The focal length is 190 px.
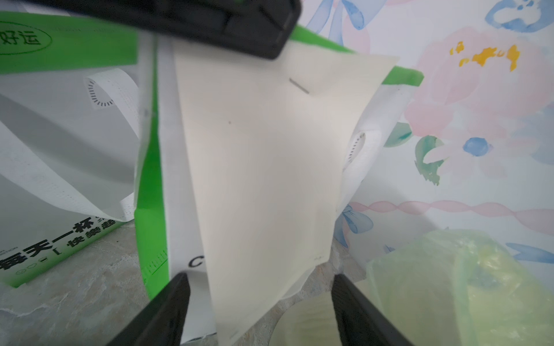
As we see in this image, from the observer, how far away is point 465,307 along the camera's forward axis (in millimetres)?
130

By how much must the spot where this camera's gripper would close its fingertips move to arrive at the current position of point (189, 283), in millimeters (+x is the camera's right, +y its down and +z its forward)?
(-38, 0, 1)

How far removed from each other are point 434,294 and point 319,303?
0.180 metres

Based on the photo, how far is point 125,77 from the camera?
0.169 meters

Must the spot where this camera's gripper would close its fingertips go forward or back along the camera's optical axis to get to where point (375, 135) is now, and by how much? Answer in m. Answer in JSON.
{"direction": "forward", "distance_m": 0.048}

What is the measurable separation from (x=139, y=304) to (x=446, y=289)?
362mm

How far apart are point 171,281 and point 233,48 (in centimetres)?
9.1

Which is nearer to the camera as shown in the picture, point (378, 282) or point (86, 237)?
point (378, 282)

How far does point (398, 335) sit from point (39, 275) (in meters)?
0.401

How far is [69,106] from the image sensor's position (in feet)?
0.552

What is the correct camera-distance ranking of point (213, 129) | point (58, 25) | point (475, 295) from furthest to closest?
1. point (475, 295)
2. point (58, 25)
3. point (213, 129)

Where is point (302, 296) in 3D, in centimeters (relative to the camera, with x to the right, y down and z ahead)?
(7.8, 23.9, 40.2)

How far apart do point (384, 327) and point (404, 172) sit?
1.331ft

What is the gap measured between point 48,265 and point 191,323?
0.936ft

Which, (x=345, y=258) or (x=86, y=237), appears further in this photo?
(x=345, y=258)

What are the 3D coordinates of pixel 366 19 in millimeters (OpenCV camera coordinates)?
(172, -244, 328)

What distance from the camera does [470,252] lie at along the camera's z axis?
0.578 feet

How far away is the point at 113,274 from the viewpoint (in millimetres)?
290

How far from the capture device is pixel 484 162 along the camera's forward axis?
12.22 inches

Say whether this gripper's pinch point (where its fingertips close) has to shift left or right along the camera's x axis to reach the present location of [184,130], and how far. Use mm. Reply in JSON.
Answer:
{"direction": "left", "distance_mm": 26}

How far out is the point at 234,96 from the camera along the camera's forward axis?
0.212 feet

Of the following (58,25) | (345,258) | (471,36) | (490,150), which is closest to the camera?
(58,25)

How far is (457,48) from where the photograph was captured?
281mm

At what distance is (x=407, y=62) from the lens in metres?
0.318

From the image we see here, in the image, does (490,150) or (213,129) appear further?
(490,150)

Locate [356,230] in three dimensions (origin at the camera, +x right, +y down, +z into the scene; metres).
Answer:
(0.235, 0.137, 0.496)

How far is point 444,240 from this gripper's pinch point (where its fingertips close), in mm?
177
